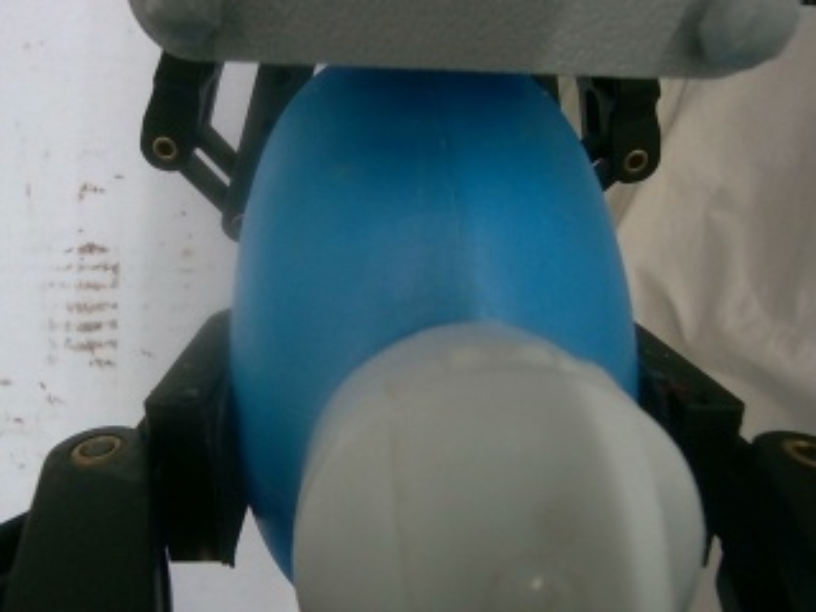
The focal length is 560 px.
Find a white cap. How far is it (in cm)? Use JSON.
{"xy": [498, 498], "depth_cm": 5.0}
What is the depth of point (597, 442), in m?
0.05
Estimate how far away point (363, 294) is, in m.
0.07
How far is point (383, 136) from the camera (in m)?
0.07
